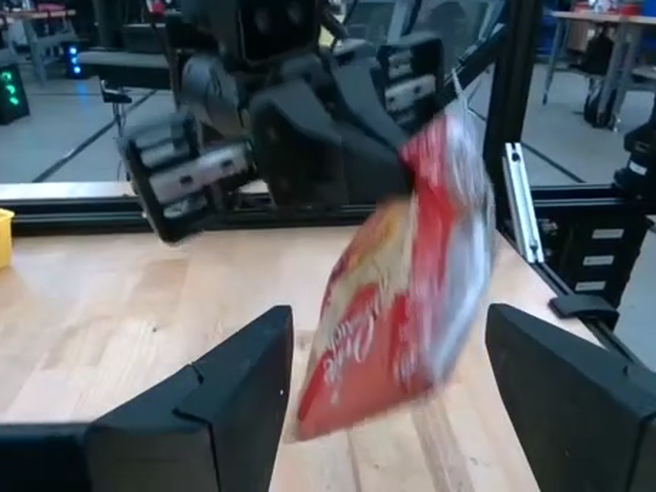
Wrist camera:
(1) Please estimate the fingertips' distance from the red food packet @ (x=409, y=279). A rough figure will do.
Solution: ~40 mm
